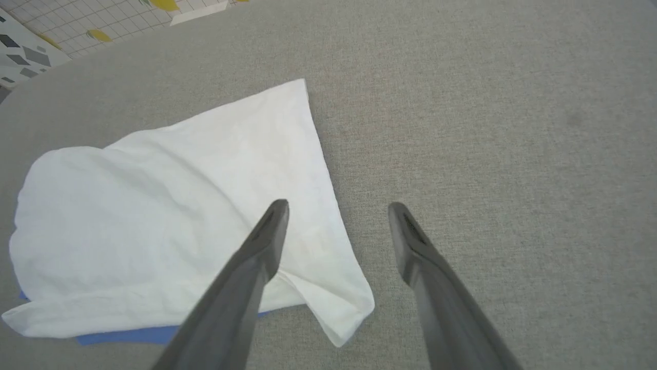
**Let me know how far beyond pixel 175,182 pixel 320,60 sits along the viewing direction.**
around 0.038 m

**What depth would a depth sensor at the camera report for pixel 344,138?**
around 0.219 m

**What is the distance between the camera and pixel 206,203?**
around 0.210 m

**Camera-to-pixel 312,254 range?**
around 0.171 m

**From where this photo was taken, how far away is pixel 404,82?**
around 0.229 m

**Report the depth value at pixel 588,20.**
around 0.226 m

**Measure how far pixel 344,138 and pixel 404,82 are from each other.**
around 0.077 m

